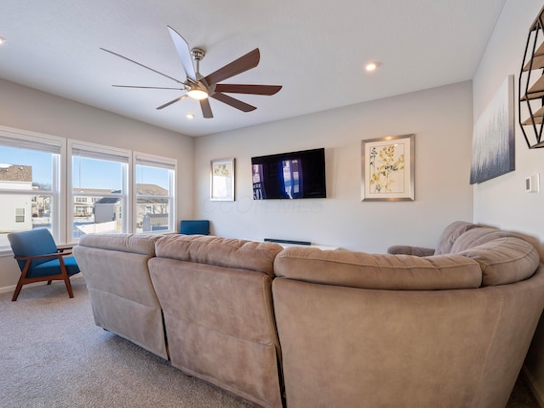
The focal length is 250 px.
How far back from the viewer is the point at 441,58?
9.18 ft

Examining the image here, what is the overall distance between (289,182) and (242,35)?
2.50m

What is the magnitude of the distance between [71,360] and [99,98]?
3496 millimetres

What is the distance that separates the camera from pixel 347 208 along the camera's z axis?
4029 mm

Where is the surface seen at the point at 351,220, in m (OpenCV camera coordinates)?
(1.25, 0.26, 4.00)

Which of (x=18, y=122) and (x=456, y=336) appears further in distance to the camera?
(x=18, y=122)

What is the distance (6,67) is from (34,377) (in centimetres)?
338

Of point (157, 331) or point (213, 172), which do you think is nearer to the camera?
point (157, 331)

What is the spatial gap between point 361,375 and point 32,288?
4.35 metres

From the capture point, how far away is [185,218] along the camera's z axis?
18.4ft

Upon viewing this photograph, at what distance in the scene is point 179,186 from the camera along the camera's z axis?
17.9 feet

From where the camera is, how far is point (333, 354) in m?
1.10

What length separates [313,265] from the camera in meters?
1.09

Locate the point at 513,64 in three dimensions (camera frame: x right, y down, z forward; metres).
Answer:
(1.73, -1.00, 1.86)

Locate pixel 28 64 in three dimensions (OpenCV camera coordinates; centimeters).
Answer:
(-279, -160, 275)

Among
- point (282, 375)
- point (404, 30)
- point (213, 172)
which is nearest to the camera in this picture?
point (282, 375)

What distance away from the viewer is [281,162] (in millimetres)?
4541

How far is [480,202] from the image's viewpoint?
2875mm

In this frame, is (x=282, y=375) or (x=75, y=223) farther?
(x=75, y=223)

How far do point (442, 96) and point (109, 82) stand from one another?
4.38 metres

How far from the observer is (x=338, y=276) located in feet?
3.46

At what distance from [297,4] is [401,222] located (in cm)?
296

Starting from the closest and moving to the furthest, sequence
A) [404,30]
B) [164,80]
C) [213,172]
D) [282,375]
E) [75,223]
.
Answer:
[282,375] < [404,30] < [164,80] < [75,223] < [213,172]
